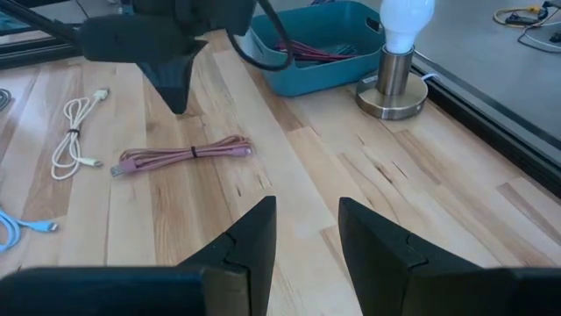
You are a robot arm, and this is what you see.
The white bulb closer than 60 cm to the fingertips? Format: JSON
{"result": true}
